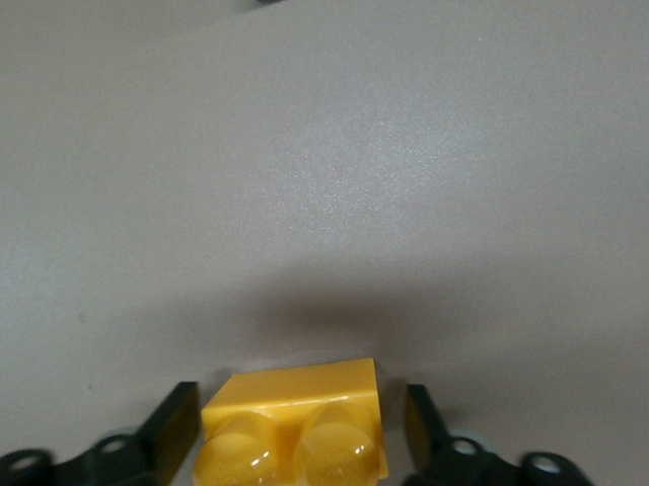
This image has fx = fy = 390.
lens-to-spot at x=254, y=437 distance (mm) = 123
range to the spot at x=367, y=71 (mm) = 166
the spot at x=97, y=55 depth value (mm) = 173
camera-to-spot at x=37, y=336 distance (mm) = 175
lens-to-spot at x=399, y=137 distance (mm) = 165
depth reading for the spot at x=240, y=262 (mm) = 169
